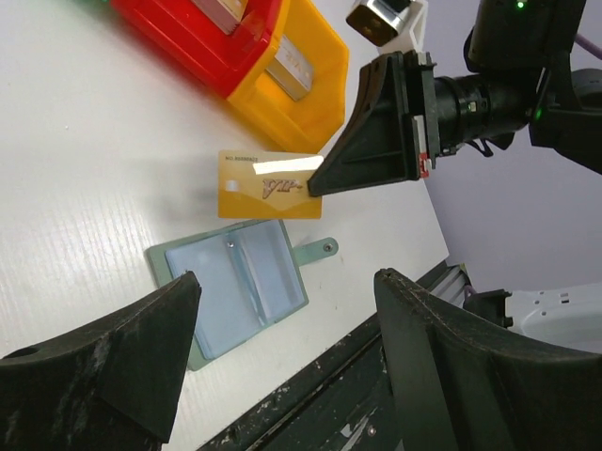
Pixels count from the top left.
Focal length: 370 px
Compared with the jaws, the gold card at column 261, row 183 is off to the left.
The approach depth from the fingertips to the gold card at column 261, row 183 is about 13.6 cm.
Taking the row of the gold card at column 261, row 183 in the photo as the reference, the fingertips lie below it.
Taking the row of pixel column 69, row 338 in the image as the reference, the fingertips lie above it.
